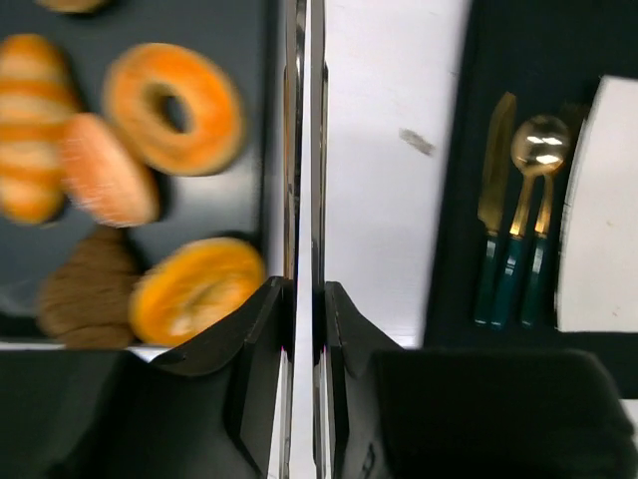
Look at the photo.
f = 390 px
Prompt: Which of the image's two halves, right or left, should you print if you want the round bun out of the print?
Response: right

Prompt: Cropping away the half of the image with the round bun, which half would be kept, left or right?
Response: right

